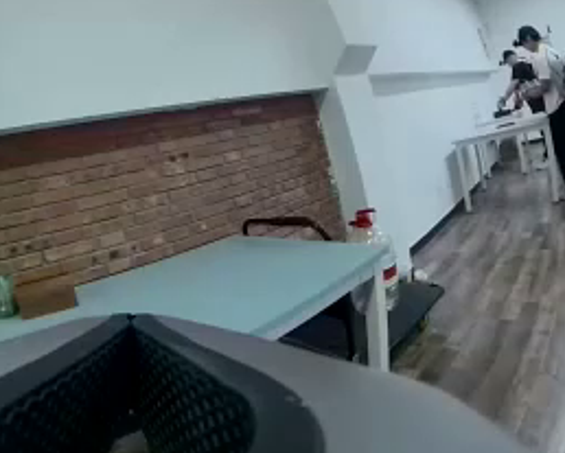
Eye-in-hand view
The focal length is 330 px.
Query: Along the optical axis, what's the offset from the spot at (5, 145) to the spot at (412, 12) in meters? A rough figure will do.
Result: 2.3 metres.
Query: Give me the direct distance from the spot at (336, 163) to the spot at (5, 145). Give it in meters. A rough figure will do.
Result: 1.9 metres.
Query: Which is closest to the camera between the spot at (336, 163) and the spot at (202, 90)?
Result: The spot at (202, 90).
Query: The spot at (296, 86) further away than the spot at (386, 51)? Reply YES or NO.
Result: NO.
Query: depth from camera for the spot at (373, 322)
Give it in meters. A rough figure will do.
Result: 1.1 metres.
